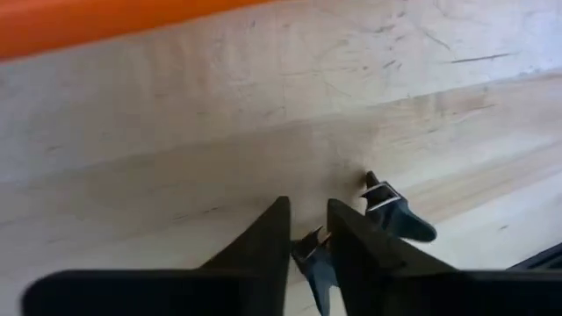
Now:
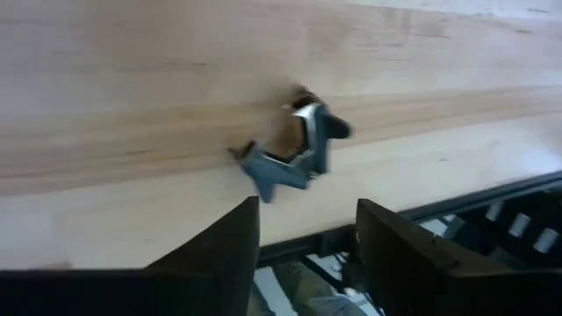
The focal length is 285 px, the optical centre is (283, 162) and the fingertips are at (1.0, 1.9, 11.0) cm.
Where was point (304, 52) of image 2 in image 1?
[324, 165]
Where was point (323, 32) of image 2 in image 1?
[344, 141]
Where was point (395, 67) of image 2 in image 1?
[435, 151]
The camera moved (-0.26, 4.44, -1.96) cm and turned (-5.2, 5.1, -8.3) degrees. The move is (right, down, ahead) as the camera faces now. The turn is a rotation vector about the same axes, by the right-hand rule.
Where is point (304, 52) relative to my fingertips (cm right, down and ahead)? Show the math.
In image 1: (324, 165)
Lens distortion: small
Corrected for the turn = (324, 165) rotated by (5.2, -5.1, 8.3) degrees = (300, 143)
Disparity in y = 143 - 52 = 91 px
Pixels from centre = 143 - 162 = -19 px
Depth = (focal length · move down - pixels from centre · move ahead) / disparity = (285 · 4.44 - (-19) · (-1.96)) / 91 = (1265.4 - 37.24) / 91 = 1228.16 / 91 = 13.5 cm
Right of the camera = (x - centre x) · depth / focal length = (304 - 283) · 13.5 / 285 = 1.0 cm
Down from the camera = (y - centre y) · depth / focal length = (52 - 162) · 13.5 / 285 = -5.2 cm
Offset = (right, down, depth) - fingertips = (1.0, -5.2, 13.5) - (1.0, 1.9, 11.0) = (0.0, -7.1, 2.5) cm
Between the fingers? no
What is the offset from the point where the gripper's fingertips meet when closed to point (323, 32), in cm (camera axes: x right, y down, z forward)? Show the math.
In image 1: (344, 141)
Lens distortion: small
Corrected for the turn = (344, 141) rotated by (5.2, -5.1, 8.3) degrees = (323, 123)
Disparity in y = 123 - 32 = 91 px
Pixels from centre = 123 - 162 = -39 px
Depth = (focal length · move down - pixels from centre · move ahead) / disparity = (285 · 4.44 - (-39) · (-1.96)) / 91 = (1265.4 - 76.44) / 91 = 1188.96 / 91 = 13.1 cm
Right of the camera = (x - centre x) · depth / focal length = (323 - 283) · 13.1 / 285 = 1.8 cm
Down from the camera = (y - centre y) · depth / focal length = (32 - 162) · 13.1 / 285 = -6.0 cm
Offset = (right, down, depth) - fingertips = (1.8, -6.0, 13.1) - (1.0, 1.9, 11.0) = (0.8, -7.9, 2.1) cm
Between the fingers? no
